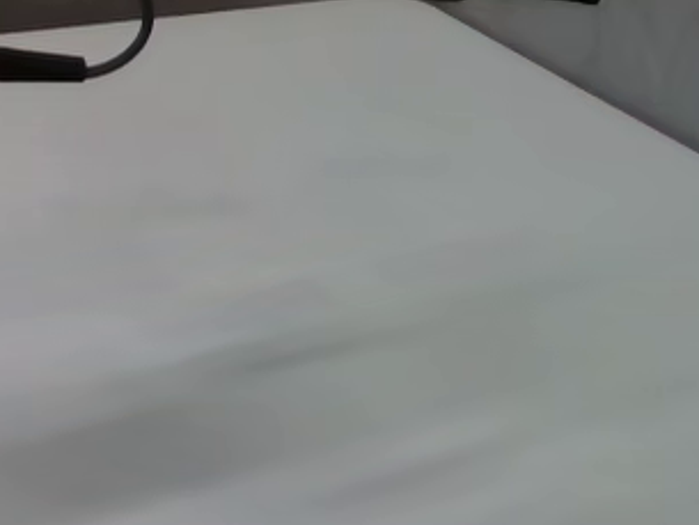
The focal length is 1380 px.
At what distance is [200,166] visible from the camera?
2.159ft

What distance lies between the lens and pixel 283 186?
0.655 m

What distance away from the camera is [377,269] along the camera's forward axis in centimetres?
60.1

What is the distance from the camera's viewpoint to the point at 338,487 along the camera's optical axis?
0.476 metres

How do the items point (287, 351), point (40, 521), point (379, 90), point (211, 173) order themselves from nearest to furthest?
point (40, 521)
point (287, 351)
point (211, 173)
point (379, 90)

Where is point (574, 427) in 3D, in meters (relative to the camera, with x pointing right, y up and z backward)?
(0.085, -0.063, -0.524)

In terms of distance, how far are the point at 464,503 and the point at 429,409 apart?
52mm

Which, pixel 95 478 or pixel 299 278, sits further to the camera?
pixel 299 278

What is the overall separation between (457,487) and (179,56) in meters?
0.363

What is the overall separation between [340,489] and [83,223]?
193 millimetres

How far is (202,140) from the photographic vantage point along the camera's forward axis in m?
0.682

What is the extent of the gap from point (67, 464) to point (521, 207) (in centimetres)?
28.8

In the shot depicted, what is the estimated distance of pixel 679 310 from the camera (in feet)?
1.999

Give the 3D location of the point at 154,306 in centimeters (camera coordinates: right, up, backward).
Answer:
(-7.8, -1.7, -55.3)

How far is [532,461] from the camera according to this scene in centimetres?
50.2

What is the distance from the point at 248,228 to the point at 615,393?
178 millimetres

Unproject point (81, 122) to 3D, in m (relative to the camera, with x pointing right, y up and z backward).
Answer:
(-0.130, 0.068, -0.680)

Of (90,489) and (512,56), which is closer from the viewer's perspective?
(90,489)

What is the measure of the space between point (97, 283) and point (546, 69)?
361 millimetres

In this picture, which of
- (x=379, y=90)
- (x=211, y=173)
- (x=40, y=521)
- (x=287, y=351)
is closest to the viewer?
(x=40, y=521)

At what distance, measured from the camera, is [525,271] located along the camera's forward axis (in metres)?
0.618

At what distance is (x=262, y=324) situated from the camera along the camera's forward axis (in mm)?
553

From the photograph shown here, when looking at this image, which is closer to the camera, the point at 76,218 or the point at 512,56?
the point at 76,218
